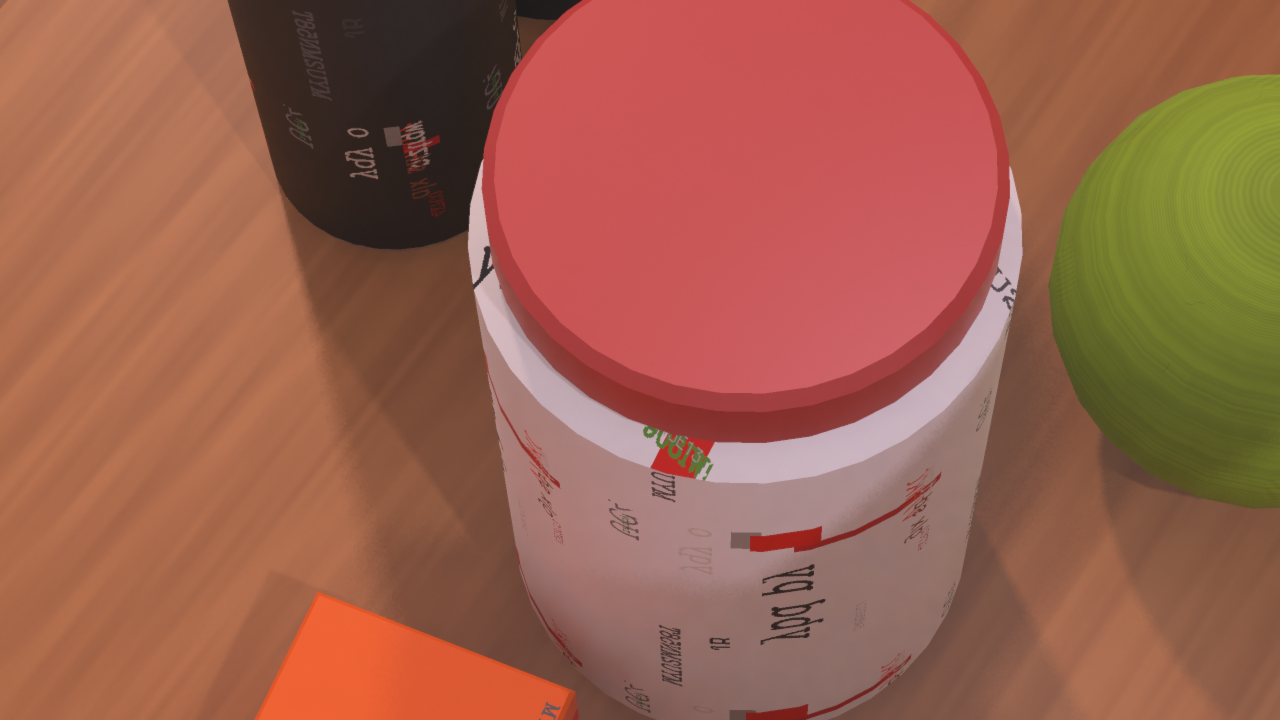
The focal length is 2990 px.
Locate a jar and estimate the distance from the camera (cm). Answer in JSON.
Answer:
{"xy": [743, 341], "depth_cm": 43.4}

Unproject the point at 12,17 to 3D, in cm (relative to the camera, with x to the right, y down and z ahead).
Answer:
(-13.2, -7.2, 63.0)

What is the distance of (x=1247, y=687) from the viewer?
0.559m

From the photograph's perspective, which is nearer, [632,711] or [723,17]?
[723,17]

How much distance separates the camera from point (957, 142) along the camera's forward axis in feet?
1.468

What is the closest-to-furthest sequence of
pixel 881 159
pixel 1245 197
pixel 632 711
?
pixel 881 159 < pixel 1245 197 < pixel 632 711

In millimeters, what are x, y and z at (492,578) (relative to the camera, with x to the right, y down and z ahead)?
(-28, 42, 573)

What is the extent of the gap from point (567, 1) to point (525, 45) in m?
0.016

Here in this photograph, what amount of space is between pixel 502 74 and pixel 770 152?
0.426 ft

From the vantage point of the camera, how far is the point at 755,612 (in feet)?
1.622

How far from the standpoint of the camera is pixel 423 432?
0.586m

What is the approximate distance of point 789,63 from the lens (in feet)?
1.490

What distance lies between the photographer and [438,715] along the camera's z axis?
519 millimetres

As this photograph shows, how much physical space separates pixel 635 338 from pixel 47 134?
224mm

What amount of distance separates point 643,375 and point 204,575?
0.557 ft

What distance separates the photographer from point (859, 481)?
0.454 meters

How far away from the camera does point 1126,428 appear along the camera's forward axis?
0.541 metres

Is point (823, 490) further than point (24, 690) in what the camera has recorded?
No
